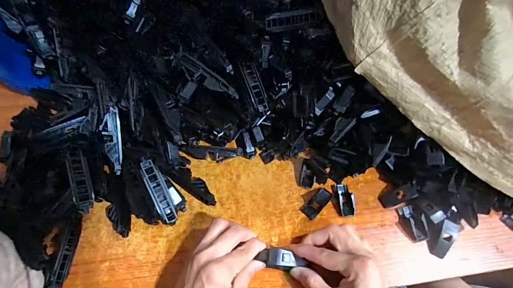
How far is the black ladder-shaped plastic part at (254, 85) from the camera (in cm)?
33.6
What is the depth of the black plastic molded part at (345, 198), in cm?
34.5
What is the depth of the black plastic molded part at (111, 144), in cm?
33.5
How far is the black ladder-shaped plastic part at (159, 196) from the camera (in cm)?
31.9
